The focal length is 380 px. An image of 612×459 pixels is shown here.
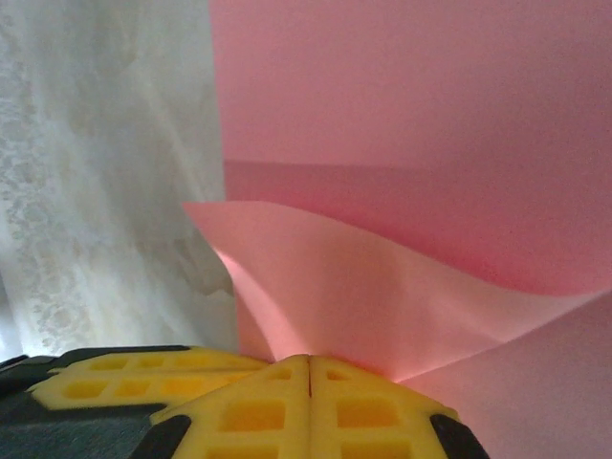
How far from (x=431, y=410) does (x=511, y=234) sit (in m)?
0.033

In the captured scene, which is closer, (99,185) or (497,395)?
(497,395)

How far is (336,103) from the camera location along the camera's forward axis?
3.09 inches

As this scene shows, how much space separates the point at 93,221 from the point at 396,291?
0.594 ft

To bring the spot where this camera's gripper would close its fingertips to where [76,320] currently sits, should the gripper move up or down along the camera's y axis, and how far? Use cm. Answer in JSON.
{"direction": "down", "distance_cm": 2.9}

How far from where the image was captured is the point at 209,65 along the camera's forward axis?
103mm

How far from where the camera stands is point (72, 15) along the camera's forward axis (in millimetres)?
157

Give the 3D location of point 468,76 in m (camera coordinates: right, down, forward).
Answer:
(0.026, -0.026, 0.060)

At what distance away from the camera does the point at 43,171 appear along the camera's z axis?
24.1 cm

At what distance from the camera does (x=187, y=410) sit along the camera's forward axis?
65 mm

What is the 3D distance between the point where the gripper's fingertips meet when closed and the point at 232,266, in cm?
3.8

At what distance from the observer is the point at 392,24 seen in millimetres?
67

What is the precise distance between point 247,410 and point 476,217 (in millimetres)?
55

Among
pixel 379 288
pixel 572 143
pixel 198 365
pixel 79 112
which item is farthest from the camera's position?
pixel 79 112

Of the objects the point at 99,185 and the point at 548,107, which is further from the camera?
the point at 99,185

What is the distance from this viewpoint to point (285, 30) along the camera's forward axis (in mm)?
83

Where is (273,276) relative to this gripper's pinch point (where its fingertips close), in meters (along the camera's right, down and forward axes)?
(-0.009, -0.024, 0.006)

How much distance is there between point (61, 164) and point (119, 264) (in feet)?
0.247

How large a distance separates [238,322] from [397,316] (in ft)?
0.208

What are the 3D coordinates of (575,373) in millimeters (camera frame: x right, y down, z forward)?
(43, 23, 60)

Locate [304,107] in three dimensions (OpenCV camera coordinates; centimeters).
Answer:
(0.0, -2.8, 8.5)

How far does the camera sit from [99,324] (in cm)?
23.6

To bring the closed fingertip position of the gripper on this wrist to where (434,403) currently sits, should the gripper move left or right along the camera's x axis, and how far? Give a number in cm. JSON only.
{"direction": "right", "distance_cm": 2.2}

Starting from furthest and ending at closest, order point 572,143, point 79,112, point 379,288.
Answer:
point 79,112, point 379,288, point 572,143

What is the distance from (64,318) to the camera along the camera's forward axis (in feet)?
0.989

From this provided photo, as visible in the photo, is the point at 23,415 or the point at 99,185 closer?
the point at 23,415

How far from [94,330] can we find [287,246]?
0.699 ft
